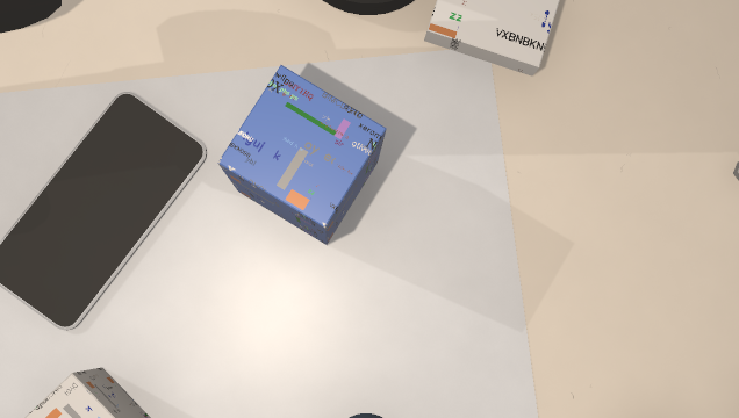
Prompt: which one closer to camera, the point at [341, 155] or the box near [495, 9]?
Response: point at [341, 155]

Prompt: How far from the camera would you say the point at [451, 273] is (inches)?
Response: 28.4

Prompt: Estimate how far from the lens the point at [396, 105] is. I need it in inches.
Response: 28.9

Prompt: Which has the larger depth value, the phone near [95, 210] or the point at [286, 127]?
Response: phone near [95, 210]

Prompt: Depth reading at the point at [67, 235] (inches)?
Response: 27.8

Prompt: What's the distance between the point at [309, 230] and the box near [495, 9] (inches)?
Response: 8.2

Prompt: Give the depth of the point at [609, 386] relative to the camera. I need it in inches.
Response: 28.2

